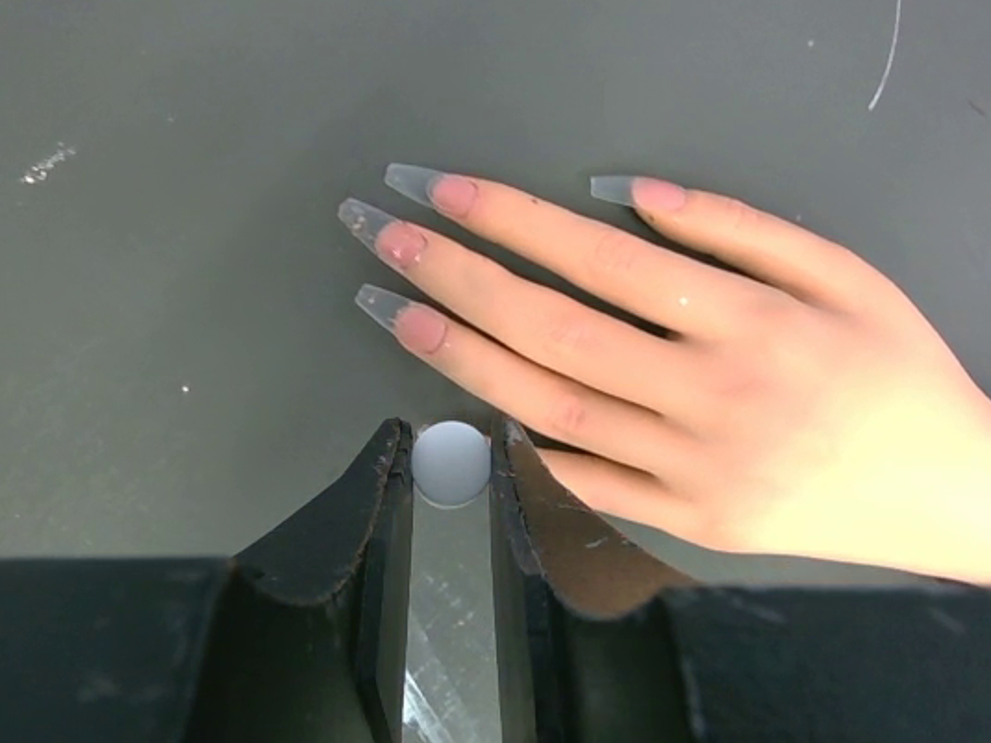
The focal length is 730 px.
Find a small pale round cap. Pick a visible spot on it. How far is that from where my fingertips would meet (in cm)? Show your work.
Where the fingertips would meet: at (451, 437), depth ≈ 14.9 cm
Small pale round cap: at (451, 453), depth ≈ 13.3 cm
Forward = object depth − fingertip depth = 13.3 − 14.9 = -1.6 cm
Right of the fingertips ≈ 0.0 cm
Down from the fingertips ≈ 0.1 cm
Straight-line distance = √(forward² + right² + down²) = √((-1.6)² + 0.0² + 0.1²) = 1.6 cm
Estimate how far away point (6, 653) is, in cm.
3.3
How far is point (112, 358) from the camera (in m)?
0.168
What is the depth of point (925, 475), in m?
0.176
